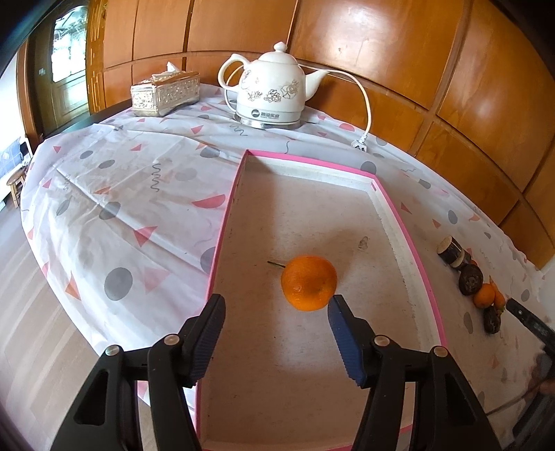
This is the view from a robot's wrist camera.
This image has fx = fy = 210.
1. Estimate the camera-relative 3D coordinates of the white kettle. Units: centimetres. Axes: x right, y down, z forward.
(-0.3, -28.4, 34.0)
